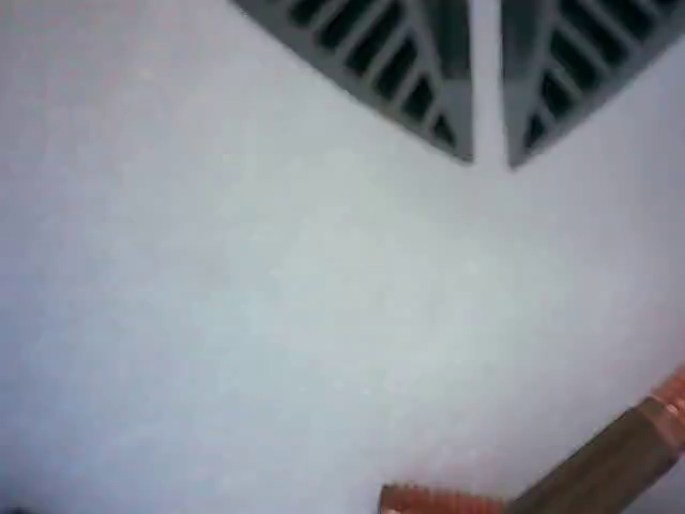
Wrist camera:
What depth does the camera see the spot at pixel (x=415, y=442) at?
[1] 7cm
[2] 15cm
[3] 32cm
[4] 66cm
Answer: [2] 15cm
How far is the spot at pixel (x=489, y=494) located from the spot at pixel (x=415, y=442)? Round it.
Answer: 3cm
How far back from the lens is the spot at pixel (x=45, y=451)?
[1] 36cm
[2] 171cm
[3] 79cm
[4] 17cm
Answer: [4] 17cm
